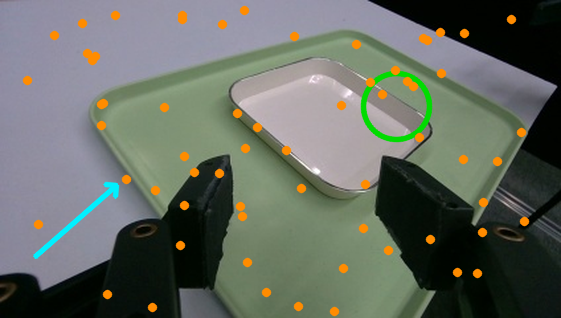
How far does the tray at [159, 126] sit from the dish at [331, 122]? 155 mm
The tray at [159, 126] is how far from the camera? 234 mm
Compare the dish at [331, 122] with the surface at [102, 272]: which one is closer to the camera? The surface at [102, 272]
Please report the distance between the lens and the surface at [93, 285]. 63 mm
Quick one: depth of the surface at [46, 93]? 242 mm
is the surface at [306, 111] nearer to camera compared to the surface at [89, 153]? No
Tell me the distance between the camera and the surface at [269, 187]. 212 mm
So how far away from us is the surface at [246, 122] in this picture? 248 mm
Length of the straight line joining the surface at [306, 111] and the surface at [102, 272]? 240 mm
